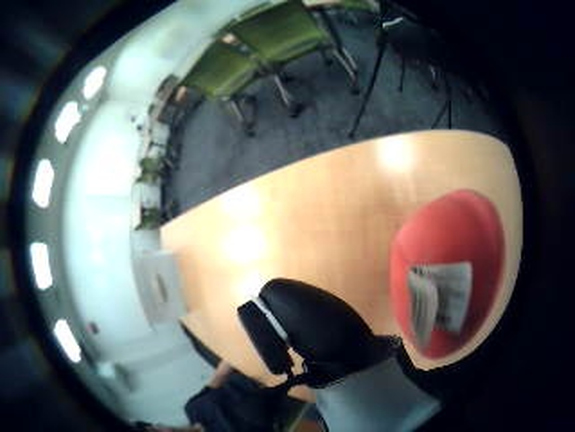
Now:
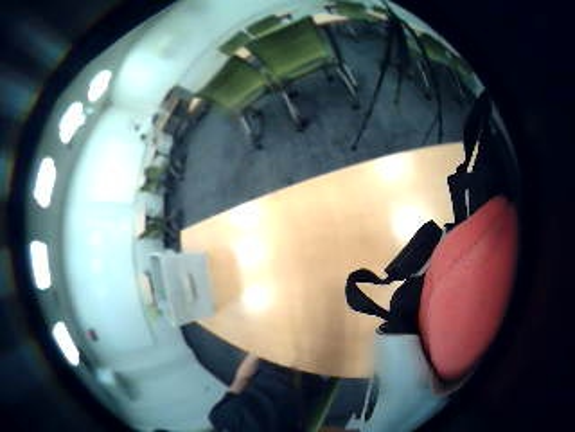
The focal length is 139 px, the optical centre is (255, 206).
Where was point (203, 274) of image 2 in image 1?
[175, 275]
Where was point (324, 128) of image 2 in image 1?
[320, 114]
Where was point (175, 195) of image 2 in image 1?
[171, 185]
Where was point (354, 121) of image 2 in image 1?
[353, 107]
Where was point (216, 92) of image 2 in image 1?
[200, 79]
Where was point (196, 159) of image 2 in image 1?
[191, 148]
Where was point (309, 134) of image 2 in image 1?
[304, 120]
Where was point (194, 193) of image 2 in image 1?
[189, 184]
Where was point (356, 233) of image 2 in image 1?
[317, 264]
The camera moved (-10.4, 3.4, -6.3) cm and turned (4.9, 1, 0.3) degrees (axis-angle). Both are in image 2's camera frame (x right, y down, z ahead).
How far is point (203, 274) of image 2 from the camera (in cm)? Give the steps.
In image 1: (175, 275)
Lens distortion: too large to triangulate
Depth ≈ 45.4 cm
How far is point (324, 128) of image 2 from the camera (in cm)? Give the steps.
In image 1: (320, 114)
Lens distortion: too large to triangulate
Depth ≈ 94.3 cm
